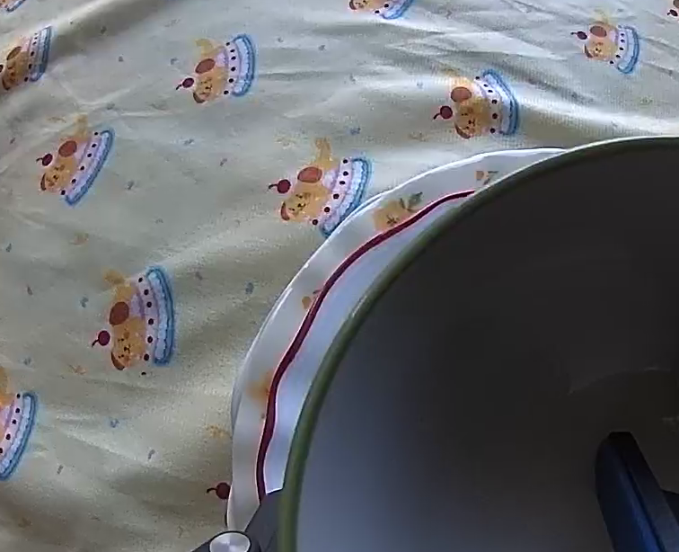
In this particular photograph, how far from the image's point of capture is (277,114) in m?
0.228

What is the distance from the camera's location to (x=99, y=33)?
9.69 inches

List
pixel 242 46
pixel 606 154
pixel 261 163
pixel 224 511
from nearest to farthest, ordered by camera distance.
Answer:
pixel 606 154, pixel 224 511, pixel 261 163, pixel 242 46

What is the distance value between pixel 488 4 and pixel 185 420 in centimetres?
23.1

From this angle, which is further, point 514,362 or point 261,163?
point 261,163

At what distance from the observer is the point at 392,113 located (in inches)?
8.82

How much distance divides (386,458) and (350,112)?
0.169m

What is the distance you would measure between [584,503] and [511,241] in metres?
0.064

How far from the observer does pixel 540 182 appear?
3.18 inches

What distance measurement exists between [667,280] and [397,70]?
17.0 cm

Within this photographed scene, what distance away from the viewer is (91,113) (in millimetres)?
233

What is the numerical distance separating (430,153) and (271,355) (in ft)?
0.364

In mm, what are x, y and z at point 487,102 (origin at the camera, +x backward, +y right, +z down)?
(-222, 60, -75)

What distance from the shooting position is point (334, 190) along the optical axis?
0.700 feet

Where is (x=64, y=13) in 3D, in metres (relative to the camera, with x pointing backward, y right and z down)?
(-0.255, -0.162, -0.141)

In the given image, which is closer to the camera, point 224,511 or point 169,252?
point 224,511

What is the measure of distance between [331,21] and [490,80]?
0.081 meters

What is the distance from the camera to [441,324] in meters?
0.089

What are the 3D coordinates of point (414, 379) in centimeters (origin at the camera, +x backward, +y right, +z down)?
(-9.0, 1.2, 1.7)

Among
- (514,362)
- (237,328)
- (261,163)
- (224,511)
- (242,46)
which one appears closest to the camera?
(514,362)

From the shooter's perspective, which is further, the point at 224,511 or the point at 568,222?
the point at 224,511

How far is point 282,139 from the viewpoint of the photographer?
8.78 inches

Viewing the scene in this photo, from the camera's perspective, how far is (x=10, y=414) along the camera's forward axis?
0.631ft
